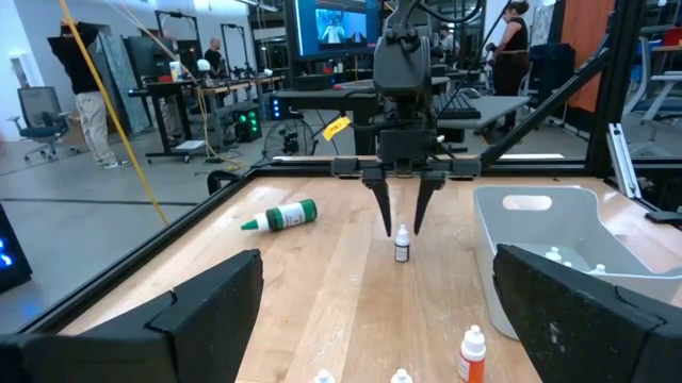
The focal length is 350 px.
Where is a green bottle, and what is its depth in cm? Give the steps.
Position in the image: (288, 216)
Endpoints: (241, 228), (315, 209)
Size in the image = sqrt((315 - 241)^2 + (228 - 209)^2) = 76 px
Actual size: about 11.9 cm
Depth = focal length * actual size / size in the image = 350 * 11.9 / 76 = 54.8 cm
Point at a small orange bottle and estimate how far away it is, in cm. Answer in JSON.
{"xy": [472, 354], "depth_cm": 26.0}
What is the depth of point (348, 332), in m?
0.332
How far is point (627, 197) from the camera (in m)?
0.576
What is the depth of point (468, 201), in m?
0.604
